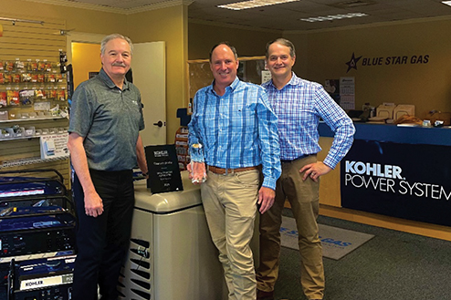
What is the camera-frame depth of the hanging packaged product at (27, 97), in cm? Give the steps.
Opposite edges: (27, 89), (27, 105)
Actual size parallel to the image plane ≈ 20.5 cm
Apparent size = 105 - 89 = 16 px
Focal length ≈ 480 px
Distance = focal length · actual size / apparent size = 480 · 20.5 / 16 = 615.0 cm
